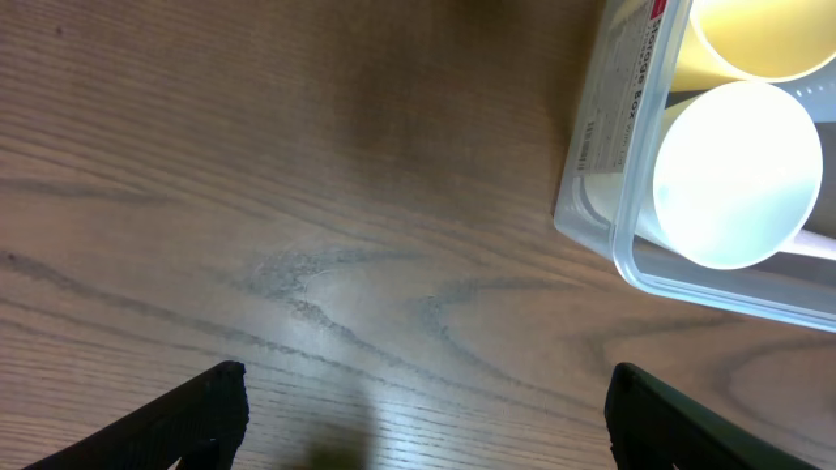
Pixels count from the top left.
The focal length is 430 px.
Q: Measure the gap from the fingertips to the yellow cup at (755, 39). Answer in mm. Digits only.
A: 219
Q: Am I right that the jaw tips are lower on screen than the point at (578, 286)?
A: yes
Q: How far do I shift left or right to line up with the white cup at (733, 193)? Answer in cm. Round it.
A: right by 14
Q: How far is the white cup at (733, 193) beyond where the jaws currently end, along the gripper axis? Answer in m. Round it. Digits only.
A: 0.10
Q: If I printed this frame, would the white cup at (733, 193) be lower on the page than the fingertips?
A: no
